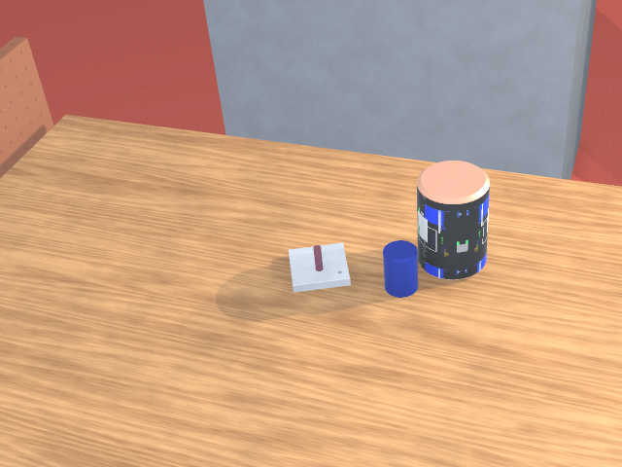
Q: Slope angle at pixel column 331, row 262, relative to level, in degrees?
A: 0°.
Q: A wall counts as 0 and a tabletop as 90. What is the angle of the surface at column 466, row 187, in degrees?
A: 90°.
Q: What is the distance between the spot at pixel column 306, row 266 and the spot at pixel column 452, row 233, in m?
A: 0.17 m.
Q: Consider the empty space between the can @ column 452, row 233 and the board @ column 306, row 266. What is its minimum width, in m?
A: 0.08 m.
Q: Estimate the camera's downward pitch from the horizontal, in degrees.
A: 39°.
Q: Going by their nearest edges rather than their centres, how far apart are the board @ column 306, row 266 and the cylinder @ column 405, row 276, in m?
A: 0.04 m.
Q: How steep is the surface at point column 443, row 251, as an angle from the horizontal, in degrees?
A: 90°.
